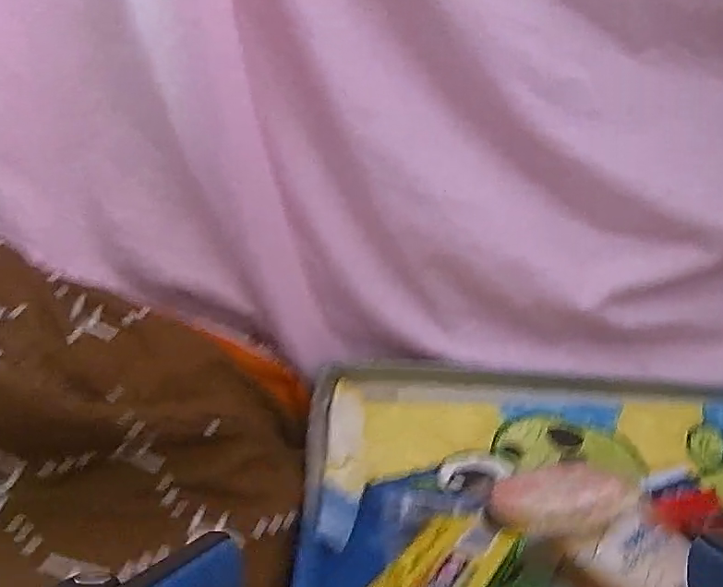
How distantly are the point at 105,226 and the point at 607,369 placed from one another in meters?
0.359

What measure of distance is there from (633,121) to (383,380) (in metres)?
0.252

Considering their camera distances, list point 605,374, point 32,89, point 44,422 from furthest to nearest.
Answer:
point 605,374 > point 32,89 > point 44,422

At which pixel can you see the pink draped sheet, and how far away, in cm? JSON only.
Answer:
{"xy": [412, 60], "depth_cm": 43.7}

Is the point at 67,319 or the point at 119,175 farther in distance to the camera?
the point at 119,175

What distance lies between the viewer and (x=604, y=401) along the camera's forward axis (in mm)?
459

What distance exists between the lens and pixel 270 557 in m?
0.297

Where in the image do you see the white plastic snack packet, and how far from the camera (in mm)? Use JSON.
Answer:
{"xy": [652, 586], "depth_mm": 287}

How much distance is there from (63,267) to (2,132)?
98 millimetres

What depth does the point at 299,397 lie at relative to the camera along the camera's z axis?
416mm

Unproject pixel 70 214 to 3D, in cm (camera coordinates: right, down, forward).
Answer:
(-19.1, -5.5, 42.3)

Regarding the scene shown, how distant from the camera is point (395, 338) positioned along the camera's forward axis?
1.503ft

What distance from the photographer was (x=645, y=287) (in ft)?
1.501

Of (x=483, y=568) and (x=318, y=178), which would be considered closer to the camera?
(x=483, y=568)

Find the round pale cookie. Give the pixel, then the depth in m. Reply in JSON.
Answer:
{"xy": [555, 498], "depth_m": 0.337}

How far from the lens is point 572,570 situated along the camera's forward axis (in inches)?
12.45

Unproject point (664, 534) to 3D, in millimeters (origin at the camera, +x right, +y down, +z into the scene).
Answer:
(155, 124, 317)

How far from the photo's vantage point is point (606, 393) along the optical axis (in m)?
0.461

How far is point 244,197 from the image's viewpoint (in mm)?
417

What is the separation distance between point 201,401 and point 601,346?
0.927 ft
